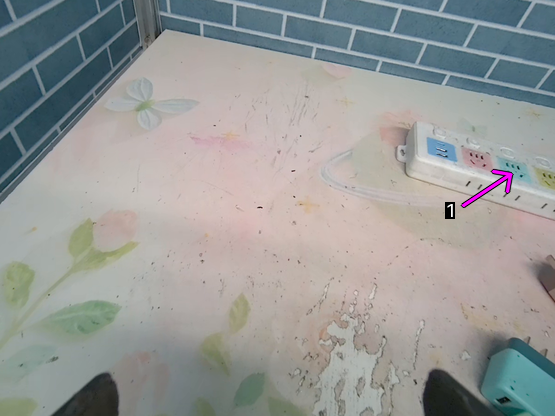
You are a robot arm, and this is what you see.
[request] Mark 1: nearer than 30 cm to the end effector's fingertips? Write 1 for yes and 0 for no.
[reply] 0
